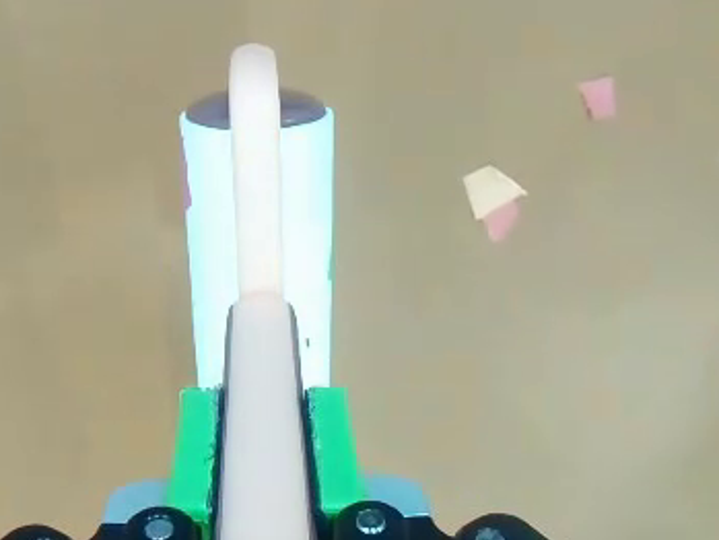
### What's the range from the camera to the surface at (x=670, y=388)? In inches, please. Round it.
18 inches

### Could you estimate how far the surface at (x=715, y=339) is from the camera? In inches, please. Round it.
19 inches

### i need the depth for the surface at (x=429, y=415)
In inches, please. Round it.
16 inches

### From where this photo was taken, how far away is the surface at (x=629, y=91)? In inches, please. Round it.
16 inches

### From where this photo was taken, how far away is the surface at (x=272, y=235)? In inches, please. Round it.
7 inches

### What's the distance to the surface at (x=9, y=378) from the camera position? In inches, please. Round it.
13 inches

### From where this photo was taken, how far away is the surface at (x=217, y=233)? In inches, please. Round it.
7 inches

